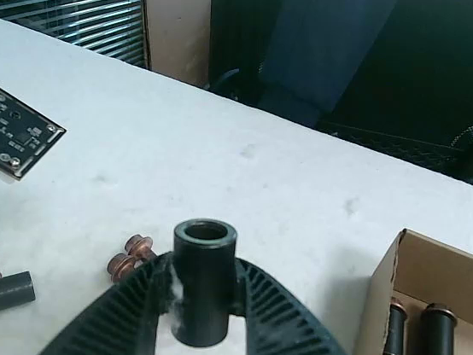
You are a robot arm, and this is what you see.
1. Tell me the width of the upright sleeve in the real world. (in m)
0.021 metres
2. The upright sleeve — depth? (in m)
0.118 metres
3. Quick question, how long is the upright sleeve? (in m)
0.043 metres
